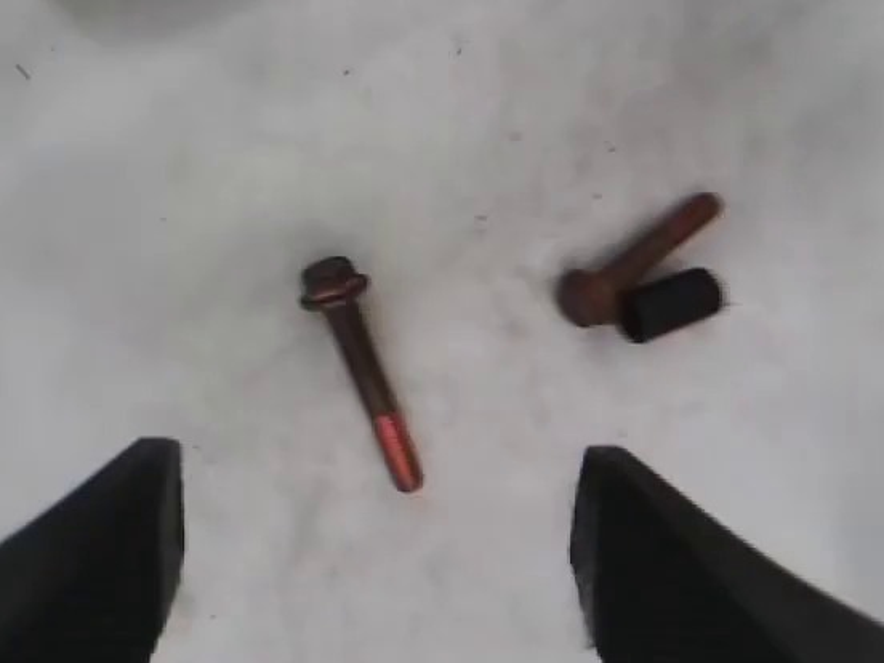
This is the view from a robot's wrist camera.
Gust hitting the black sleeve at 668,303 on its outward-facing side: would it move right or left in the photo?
Left.

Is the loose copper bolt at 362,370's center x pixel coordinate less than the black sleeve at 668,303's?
Yes.

